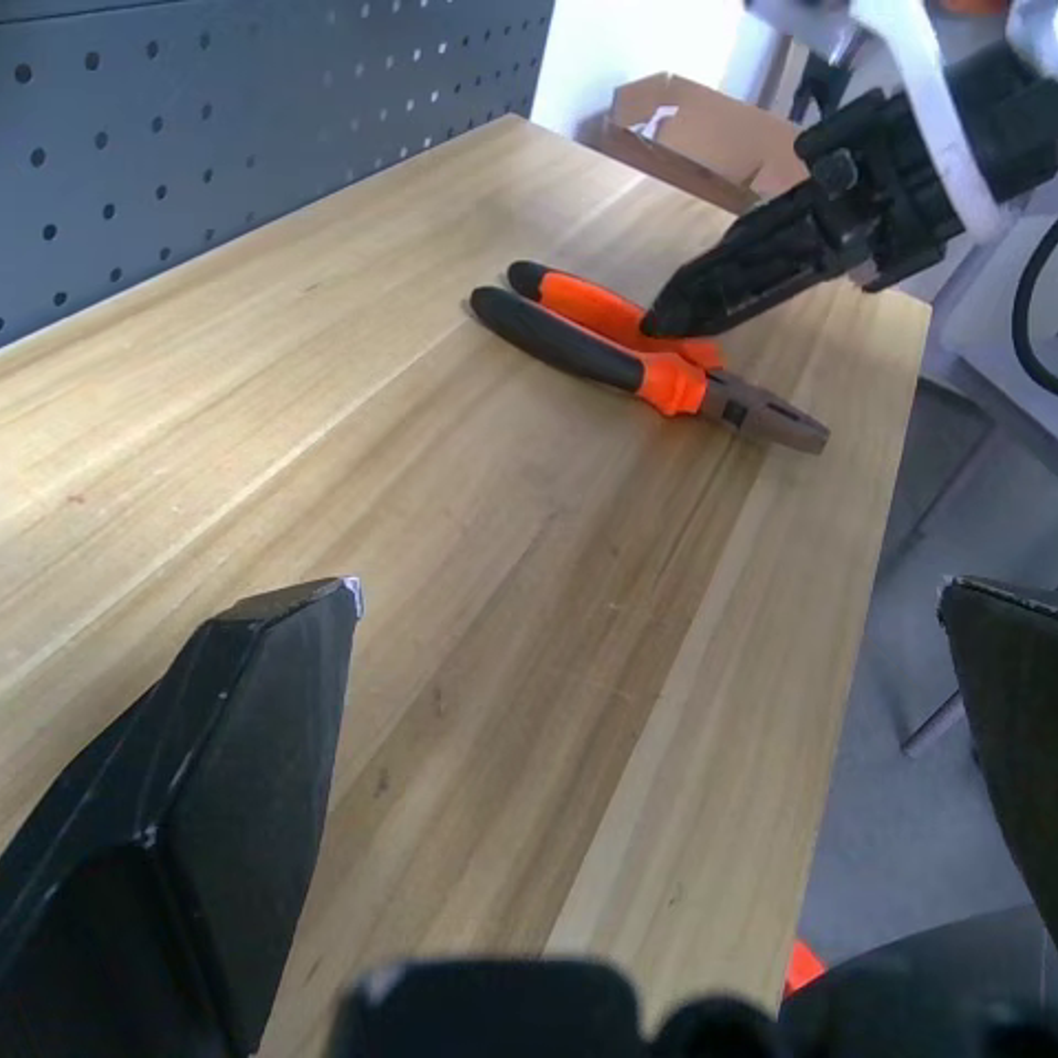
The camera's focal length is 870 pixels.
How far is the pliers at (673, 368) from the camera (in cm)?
35.5
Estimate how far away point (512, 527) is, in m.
0.283
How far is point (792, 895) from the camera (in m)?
0.220
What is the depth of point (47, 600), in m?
0.218
